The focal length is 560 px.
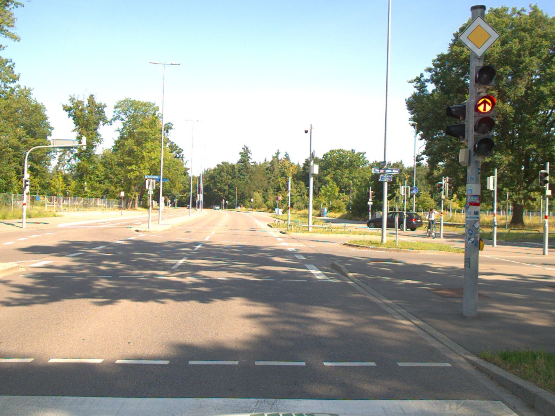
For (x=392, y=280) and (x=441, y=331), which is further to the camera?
(x=392, y=280)

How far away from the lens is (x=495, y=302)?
9.23 m

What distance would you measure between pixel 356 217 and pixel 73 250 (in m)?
51.6

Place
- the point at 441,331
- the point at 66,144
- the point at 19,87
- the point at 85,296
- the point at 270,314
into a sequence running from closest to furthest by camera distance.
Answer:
1. the point at 441,331
2. the point at 270,314
3. the point at 85,296
4. the point at 66,144
5. the point at 19,87

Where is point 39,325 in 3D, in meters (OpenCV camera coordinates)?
(-2.99, 1.41, 6.99)

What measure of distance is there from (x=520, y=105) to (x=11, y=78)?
152 ft

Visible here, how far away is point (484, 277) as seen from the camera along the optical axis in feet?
41.4

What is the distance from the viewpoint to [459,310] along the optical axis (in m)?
8.38

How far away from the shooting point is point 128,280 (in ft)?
36.5

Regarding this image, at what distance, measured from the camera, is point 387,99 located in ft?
77.7

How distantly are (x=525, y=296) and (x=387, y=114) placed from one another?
14.7 m

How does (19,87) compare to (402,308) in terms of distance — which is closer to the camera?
(402,308)

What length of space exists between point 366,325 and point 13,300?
560 centimetres

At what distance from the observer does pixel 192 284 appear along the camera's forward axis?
10.8 metres

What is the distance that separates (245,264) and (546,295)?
287 inches

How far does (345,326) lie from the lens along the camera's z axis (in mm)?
7266

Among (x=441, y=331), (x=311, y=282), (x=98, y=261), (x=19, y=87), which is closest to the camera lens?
(x=441, y=331)

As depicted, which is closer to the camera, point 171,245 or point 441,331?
point 441,331

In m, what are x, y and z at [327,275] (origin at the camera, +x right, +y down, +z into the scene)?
(1.14, 1.46, 12.86)

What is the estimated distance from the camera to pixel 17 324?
23.1 feet

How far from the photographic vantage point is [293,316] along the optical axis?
7906 millimetres

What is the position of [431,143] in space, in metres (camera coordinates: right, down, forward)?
(14.42, -5.82, 52.94)

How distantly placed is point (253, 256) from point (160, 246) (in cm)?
481
